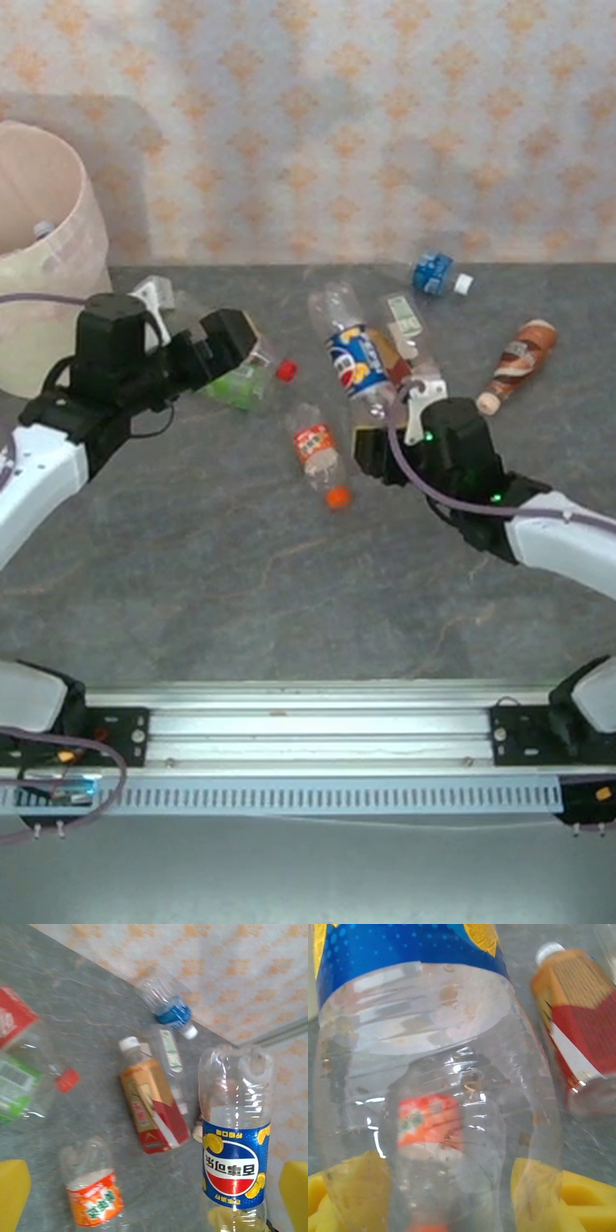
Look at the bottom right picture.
From where the camera is, is the spot at pixel (545, 955) the more distant one compared to the spot at pixel (580, 1073)?
Answer: yes
So how far away from us is the brown-and-red bottle at (597, 1033) in this picture? Round it.
Answer: I'd say 18cm.
I'd like the distance from the camera to the spot at pixel (599, 1034). Round it.
Answer: 18cm from the camera.
distance from camera to the spot at pixel (577, 1034)? Round it.
Answer: Roughly 18cm from the viewpoint.
Is the spot at pixel (313, 1055) in excess of 62cm from the lens?
Answer: no
Pick the nearer of the spot at pixel (558, 1179) and the spot at pixel (599, 1168).
Answer: Should be the spot at pixel (558, 1179).
